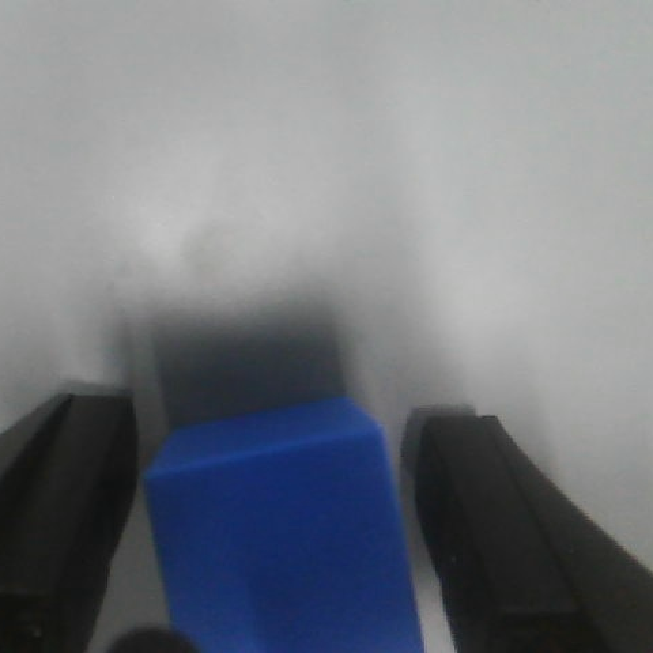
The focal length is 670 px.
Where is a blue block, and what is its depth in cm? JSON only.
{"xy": [275, 510], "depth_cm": 9.9}
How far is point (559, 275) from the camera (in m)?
0.14
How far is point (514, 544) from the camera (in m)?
0.09
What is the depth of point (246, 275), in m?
0.14
